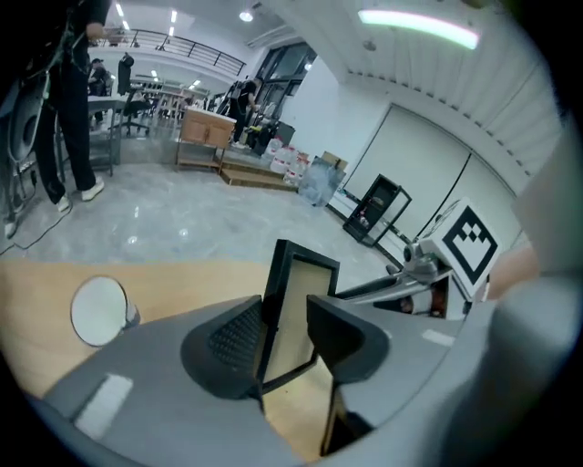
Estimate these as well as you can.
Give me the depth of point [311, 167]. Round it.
About 240 centimeters.
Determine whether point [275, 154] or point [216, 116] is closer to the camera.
Point [216, 116], it seems.
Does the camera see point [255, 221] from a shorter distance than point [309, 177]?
Yes.
